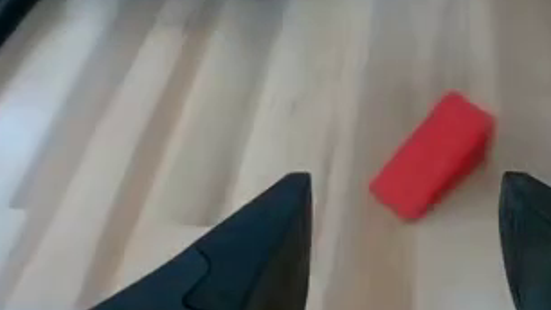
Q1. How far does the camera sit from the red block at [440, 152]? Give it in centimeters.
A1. 28.2cm

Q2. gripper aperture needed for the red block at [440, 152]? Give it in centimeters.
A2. 3.1cm

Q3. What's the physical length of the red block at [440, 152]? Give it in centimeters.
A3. 6.5cm

